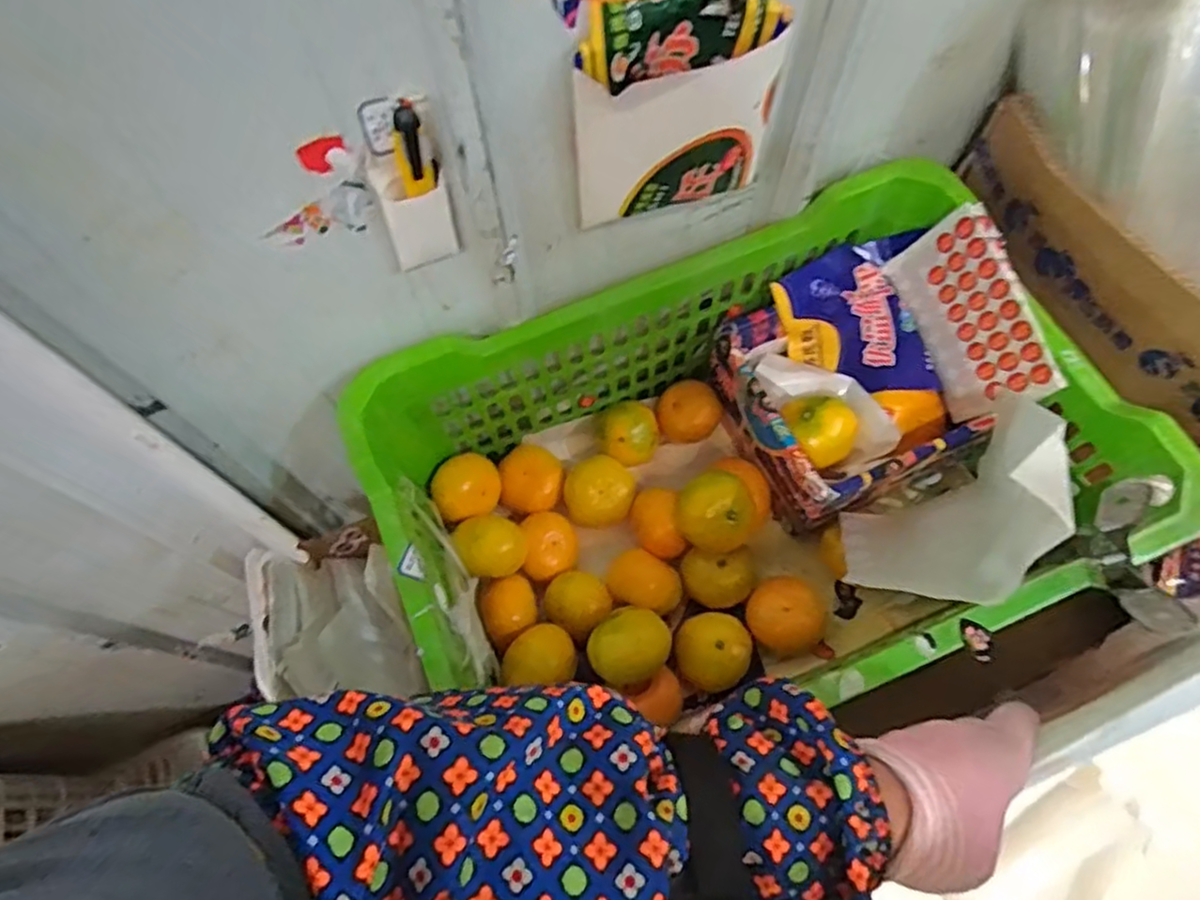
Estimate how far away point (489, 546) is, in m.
0.51
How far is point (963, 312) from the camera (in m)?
0.49
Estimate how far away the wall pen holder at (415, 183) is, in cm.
35.6
